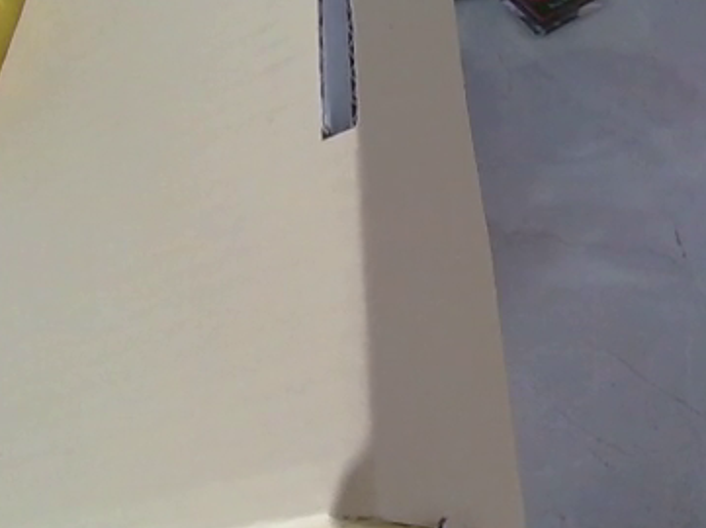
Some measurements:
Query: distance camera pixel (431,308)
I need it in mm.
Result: About 113 millimeters from the camera.
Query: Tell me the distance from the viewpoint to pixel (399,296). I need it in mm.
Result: 105 millimeters or so.
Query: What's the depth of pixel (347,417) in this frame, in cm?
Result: Estimated at 9.0 centimeters.
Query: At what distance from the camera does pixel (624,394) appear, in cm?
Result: Pixel (624,394) sits about 24.2 centimeters away.
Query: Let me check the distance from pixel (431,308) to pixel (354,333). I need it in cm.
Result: Looks like 2.1 centimeters.
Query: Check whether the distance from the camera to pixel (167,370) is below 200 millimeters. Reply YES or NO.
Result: YES.
